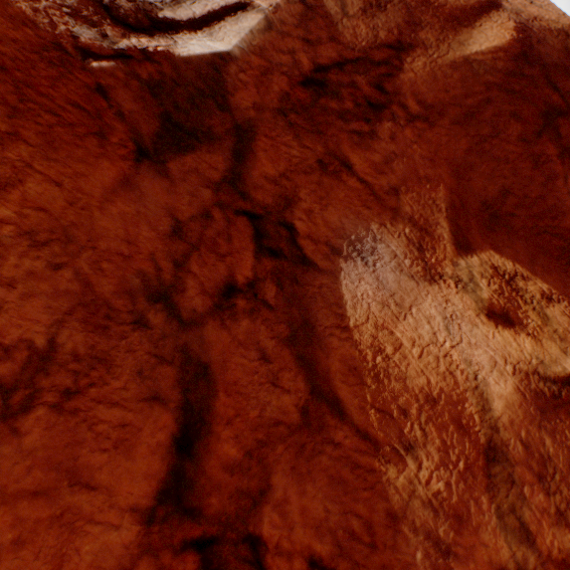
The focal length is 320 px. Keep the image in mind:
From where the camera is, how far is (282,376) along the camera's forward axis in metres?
2.45

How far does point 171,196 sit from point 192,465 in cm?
202

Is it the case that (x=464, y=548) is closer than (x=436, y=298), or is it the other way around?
(x=464, y=548)

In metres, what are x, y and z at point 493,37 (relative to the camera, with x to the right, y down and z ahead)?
(2.75, -3.25, 4.03)

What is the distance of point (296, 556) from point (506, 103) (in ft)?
17.0

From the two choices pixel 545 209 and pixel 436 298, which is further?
pixel 545 209

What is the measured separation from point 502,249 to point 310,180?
7.63 ft

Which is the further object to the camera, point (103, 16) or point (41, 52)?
point (103, 16)

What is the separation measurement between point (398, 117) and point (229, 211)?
246 centimetres

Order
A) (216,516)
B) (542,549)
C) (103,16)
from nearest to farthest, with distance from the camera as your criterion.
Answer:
(216,516)
(542,549)
(103,16)

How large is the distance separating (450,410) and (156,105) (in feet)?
11.8

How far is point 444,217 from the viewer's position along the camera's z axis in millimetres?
3442

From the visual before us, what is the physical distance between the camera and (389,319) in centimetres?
282

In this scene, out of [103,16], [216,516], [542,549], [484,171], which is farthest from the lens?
[484,171]

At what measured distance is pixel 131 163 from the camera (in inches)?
100

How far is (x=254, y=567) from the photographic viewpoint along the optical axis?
2177 millimetres

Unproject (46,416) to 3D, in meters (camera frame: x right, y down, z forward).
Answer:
(-1.30, 0.72, 1.81)

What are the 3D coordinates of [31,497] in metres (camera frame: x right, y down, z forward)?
(-1.29, 1.09, 1.69)

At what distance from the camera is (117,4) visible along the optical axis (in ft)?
10.8

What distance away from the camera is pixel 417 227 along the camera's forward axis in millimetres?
3353

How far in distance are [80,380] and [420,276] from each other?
2.88m

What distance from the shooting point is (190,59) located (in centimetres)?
314

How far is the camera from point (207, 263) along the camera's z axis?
256cm
